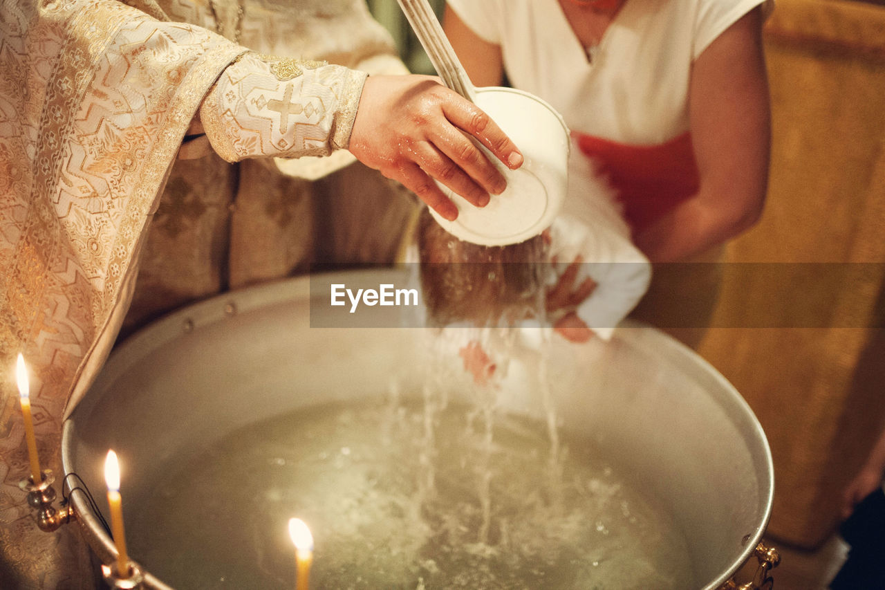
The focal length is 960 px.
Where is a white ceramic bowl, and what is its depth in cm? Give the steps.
Position in the image: (525, 180)
Opposite edges: (496, 245), (539, 99)
Size in the image = √((539 − 496)² + (245 − 99)²) = 152 px
Physical size ≈ 12.5 cm
Depth = focal length × physical size / size in the image = 960 × 12.5 / 152 = 78.9 cm
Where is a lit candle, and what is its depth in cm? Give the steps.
Position in the image: (28, 418)
Opposite edges: (19, 353), (36, 483)
Size in the image = √((36 − 19)² + (483 − 353)²) = 131 px
Physical size ≈ 11.0 cm
Depth = focal length × physical size / size in the image = 960 × 11.0 / 131 = 80.6 cm
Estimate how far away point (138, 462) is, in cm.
99.3
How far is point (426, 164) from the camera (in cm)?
76.0
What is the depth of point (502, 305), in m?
1.07
